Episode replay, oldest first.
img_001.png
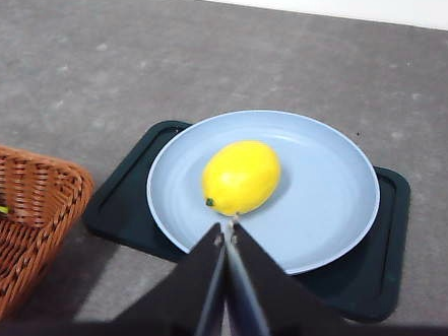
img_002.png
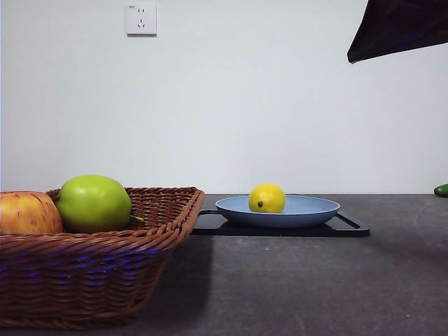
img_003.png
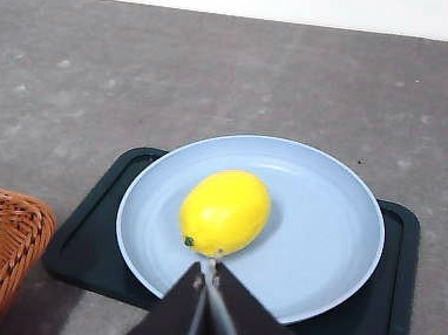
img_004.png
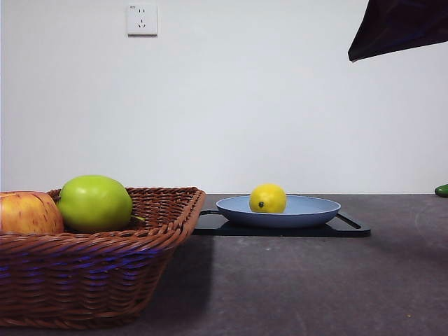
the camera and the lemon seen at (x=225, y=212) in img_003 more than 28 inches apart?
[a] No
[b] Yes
a
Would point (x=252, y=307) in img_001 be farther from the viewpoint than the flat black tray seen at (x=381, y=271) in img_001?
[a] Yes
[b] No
b
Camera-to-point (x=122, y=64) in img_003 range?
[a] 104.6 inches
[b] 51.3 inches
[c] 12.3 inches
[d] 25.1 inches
d
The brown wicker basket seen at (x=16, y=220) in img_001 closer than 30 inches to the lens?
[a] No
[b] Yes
b
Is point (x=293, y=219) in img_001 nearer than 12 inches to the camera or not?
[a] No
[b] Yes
a
